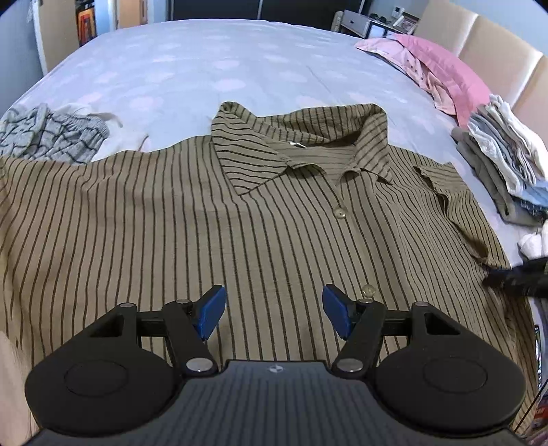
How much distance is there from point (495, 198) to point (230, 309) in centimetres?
59.2

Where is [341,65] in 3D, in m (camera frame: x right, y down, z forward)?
(0.209, -0.536, 0.679)

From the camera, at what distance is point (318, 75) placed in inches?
22.63

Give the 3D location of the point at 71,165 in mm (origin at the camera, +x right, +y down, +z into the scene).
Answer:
(-267, -87, 246)

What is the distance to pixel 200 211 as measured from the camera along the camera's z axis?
0.258 meters

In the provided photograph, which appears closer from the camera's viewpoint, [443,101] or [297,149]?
[297,149]

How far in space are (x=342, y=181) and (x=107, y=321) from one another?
0.313m

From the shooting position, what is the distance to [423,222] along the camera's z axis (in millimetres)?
329

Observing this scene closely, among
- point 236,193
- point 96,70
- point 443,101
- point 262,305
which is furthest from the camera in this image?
point 443,101

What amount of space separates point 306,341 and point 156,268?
151 mm

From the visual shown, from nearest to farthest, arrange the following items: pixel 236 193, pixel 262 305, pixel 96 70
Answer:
1. pixel 262 305
2. pixel 236 193
3. pixel 96 70

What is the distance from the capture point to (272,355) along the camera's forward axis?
19.9cm

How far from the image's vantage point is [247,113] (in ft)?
1.141

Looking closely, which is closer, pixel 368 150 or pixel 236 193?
pixel 236 193

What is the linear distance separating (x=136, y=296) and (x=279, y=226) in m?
0.159

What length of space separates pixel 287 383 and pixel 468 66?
119.7cm

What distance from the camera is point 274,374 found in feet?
0.190

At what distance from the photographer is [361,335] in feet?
0.249

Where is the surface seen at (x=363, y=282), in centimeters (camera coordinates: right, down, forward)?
(9.2, 5.3, 25.7)

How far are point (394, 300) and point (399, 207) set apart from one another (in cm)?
14.9

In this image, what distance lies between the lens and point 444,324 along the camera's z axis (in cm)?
7.6

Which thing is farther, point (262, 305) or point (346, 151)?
point (346, 151)

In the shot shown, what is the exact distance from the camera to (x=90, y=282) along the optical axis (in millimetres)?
187
